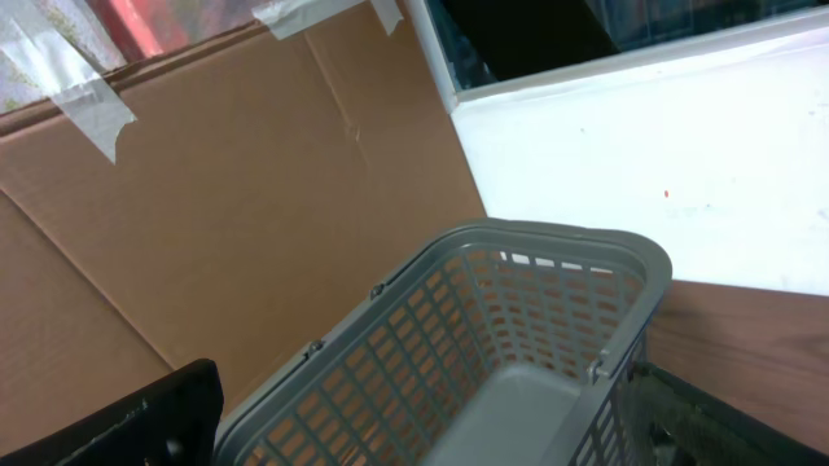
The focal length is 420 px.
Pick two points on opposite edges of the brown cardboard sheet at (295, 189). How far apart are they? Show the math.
Real span: about 58.8 cm
Endpoints: (93, 283), (447, 119)
Span in pixels = sqrt((447 - 93)^2 + (283 - 119)^2) = 390 px
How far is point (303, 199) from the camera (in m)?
0.59
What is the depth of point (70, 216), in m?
0.41
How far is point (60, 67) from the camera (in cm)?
40.3
